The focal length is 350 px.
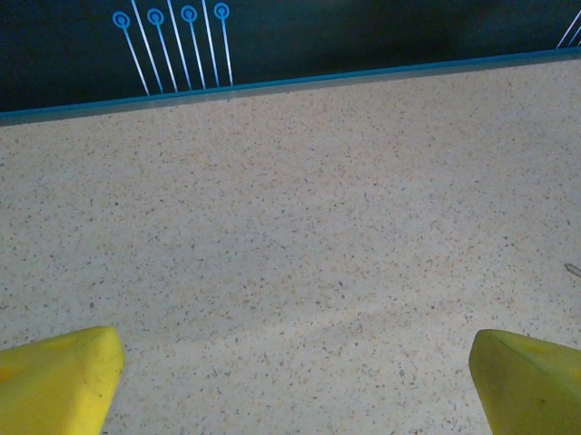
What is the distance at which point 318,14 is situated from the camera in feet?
1.395

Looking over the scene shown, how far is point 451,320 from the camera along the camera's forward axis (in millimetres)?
292

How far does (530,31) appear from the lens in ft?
1.659

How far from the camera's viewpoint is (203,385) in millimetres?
261

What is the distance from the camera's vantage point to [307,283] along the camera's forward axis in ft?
1.010

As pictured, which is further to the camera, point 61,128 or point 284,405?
point 61,128

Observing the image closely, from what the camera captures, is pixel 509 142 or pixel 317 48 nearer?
pixel 509 142

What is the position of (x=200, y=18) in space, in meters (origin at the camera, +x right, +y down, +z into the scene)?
(-0.103, -0.227, 0.400)

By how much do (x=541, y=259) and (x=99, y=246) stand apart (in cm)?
41.0

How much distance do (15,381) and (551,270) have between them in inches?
15.14

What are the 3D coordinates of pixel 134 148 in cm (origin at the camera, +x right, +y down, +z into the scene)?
(-17.5, -7.7, 39.5)

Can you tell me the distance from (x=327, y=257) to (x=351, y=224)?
45 mm

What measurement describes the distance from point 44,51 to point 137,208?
223 millimetres

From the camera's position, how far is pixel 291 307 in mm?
296

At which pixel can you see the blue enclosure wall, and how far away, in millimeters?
(290,36), 440 millimeters

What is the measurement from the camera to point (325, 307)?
0.972 ft

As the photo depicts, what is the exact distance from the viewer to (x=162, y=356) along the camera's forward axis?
27.2cm

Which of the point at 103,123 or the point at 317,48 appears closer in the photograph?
the point at 103,123
